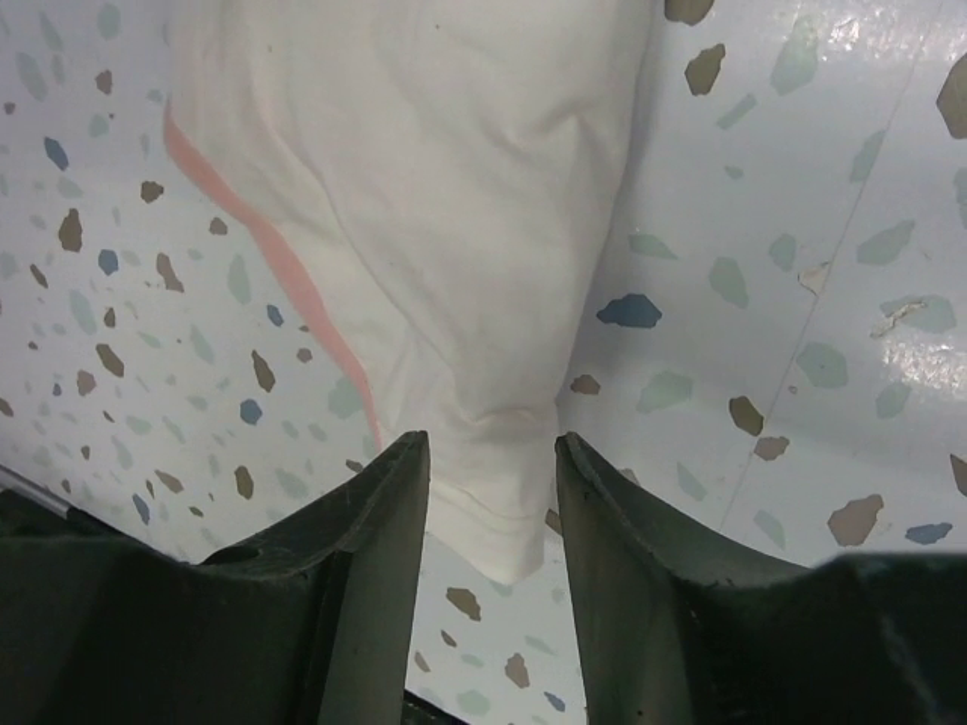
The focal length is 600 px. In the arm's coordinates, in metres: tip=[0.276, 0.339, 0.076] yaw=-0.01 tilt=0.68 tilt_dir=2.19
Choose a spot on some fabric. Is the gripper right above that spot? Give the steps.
Fabric: pixel (417, 157)
Spot straight below the gripper: (537, 398)
Offset right in the image ~ -0.036 m
Offset up in the image ~ 0.067 m
Image right, in the arm's axes = (cos(yaw), sin(yaw)) = (cos(-0.01), sin(-0.01)) = (1.000, -0.010)
Image up, in the arm's axes = (-sin(yaw), cos(yaw)) = (0.010, 1.000)
Move = offset right * image right + offset up * image up = -0.036 * (1.000, -0.010) + 0.067 * (0.010, 1.000) = (-0.035, 0.067) m
Target = tip + move = (0.276, 0.339) + (-0.035, 0.067) = (0.241, 0.406) m
Distance to move = sqrt((-0.035)**2 + 0.067**2) = 0.076 m
Lined up (within 0.02 m)? 0.076 >= 0.02, so no
